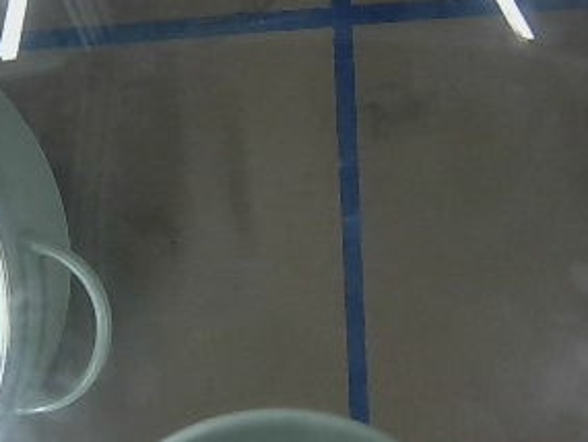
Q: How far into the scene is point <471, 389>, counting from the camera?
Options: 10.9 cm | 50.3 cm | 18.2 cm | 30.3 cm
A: 50.3 cm
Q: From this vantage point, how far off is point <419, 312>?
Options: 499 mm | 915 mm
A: 499 mm
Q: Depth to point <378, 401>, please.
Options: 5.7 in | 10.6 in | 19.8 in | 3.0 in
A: 19.8 in
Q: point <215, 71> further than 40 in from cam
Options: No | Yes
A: No
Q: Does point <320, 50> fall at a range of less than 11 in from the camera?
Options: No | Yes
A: No
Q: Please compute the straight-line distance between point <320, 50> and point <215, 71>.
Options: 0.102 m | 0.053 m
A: 0.053 m
